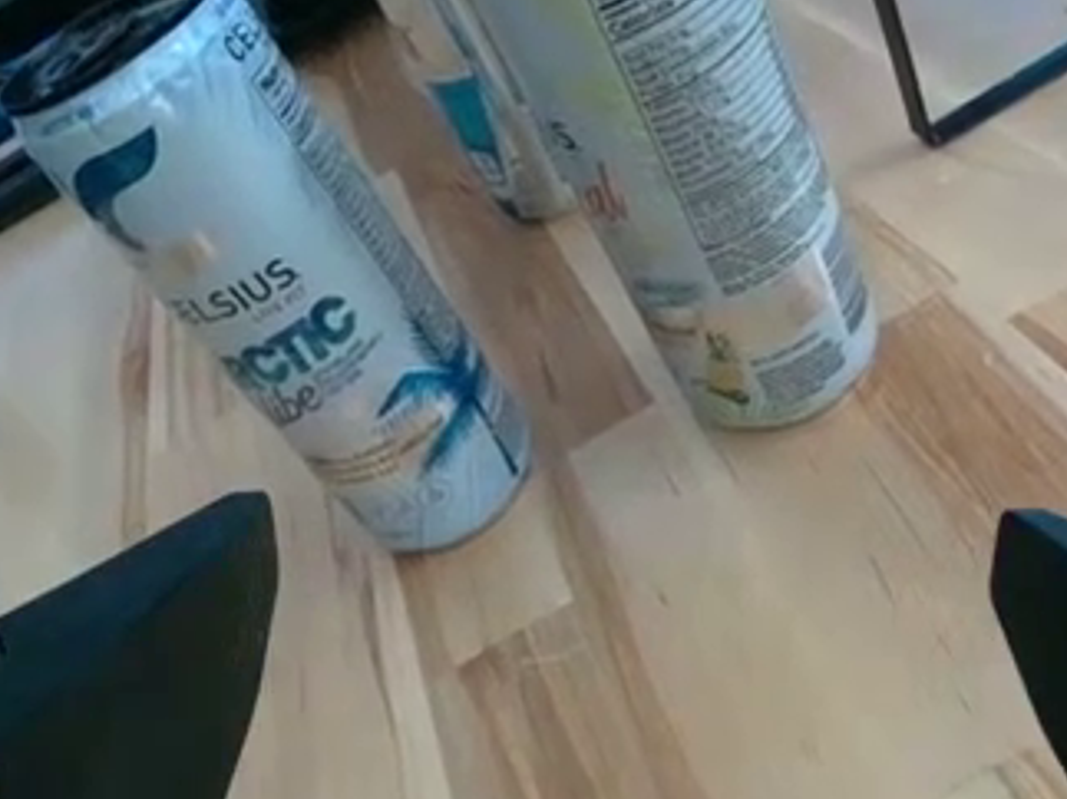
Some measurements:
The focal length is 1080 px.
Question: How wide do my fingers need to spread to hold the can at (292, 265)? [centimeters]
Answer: To grasp the can at (292, 265), the gripper must open about 5.3cm.

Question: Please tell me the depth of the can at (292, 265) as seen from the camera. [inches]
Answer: From where the picture was taken, the can at (292, 265) is about 9.5in away.

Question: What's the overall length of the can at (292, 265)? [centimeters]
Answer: End to end, the can at (292, 265) spans about 16.1cm.

